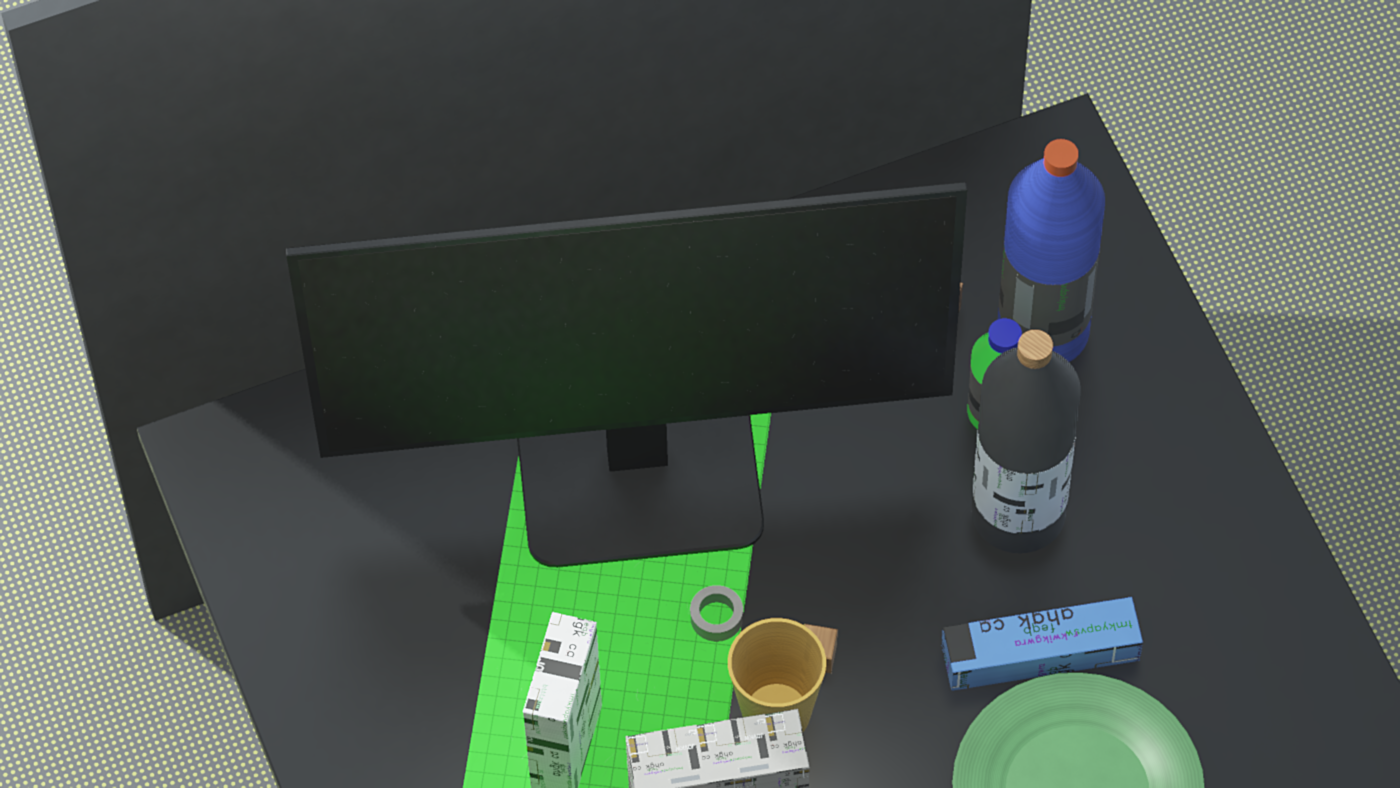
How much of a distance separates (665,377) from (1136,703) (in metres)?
0.520

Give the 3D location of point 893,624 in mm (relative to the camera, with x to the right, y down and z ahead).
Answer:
(177, 211, 4365)

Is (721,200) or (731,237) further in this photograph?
(721,200)

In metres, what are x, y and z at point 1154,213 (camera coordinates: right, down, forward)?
(0.513, -0.204, 5.374)

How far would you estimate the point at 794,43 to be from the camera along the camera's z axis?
15.276 feet

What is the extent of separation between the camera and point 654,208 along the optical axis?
4817 mm

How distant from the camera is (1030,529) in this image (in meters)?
4.359

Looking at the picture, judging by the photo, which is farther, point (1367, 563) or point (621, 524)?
point (1367, 563)

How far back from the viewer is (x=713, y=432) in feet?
14.603

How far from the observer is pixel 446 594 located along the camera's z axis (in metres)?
4.385

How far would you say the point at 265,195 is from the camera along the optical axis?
451.5 centimetres

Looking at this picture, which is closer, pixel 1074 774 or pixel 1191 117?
pixel 1074 774

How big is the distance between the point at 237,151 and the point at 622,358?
1.504 ft

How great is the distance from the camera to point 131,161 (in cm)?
437.8

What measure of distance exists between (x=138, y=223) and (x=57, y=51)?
317 mm

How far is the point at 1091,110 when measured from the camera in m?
4.636

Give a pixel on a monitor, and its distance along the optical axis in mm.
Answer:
[632,351], 4220 mm

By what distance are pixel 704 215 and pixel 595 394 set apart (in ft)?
1.006
